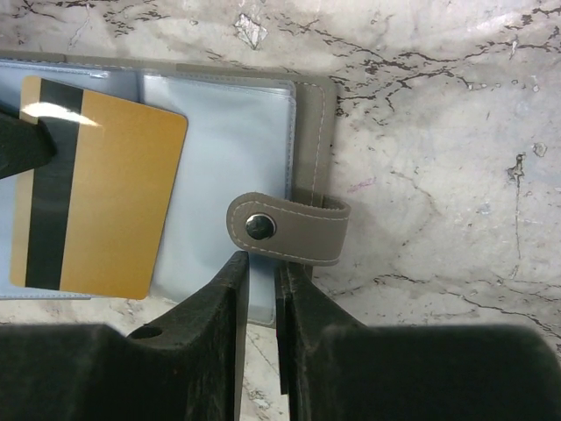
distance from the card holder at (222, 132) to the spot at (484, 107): 8.7 centimetres
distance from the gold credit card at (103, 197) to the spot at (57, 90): 4.0 centimetres
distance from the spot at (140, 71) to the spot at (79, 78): 2.1 centimetres
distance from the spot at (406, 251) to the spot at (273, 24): 9.2 centimetres
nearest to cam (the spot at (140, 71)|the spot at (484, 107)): the spot at (484, 107)
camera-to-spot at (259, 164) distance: 13.8 centimetres
